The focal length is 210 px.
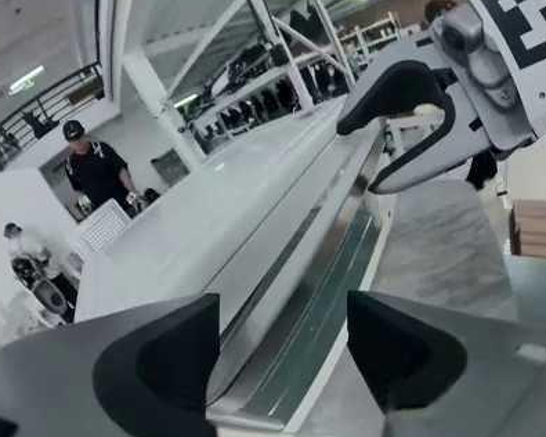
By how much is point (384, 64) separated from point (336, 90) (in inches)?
62.09

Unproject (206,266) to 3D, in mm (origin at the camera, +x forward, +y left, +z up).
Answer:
(130, 41, -30)

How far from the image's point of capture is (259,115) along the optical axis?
2.114m

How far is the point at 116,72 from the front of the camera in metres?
2.149

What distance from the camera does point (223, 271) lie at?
0.436ft

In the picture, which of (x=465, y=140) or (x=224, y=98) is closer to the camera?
(x=465, y=140)

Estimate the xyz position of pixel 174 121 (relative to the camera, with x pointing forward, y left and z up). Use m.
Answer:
(2.179, 1.170, 1.110)

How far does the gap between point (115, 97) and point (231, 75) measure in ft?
11.165

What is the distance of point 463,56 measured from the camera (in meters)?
0.077

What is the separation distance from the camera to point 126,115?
3859 mm

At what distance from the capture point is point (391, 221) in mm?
367

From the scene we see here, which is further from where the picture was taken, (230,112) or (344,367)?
(230,112)

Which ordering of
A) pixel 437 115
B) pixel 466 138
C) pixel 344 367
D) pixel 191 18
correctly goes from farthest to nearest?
pixel 191 18, pixel 437 115, pixel 344 367, pixel 466 138

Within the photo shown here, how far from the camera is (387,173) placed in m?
0.144

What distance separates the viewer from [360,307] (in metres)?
0.080

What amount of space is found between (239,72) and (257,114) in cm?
100.2

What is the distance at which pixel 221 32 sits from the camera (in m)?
0.968

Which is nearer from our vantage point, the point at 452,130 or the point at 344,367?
the point at 452,130

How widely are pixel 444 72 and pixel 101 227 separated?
1.661m

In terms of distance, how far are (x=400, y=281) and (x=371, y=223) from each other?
10.7 centimetres

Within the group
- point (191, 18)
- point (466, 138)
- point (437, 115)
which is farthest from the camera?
point (191, 18)

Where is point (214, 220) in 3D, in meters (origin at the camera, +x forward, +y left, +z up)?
(0.135, 0.038, -0.002)

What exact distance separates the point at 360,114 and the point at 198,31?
3850 mm
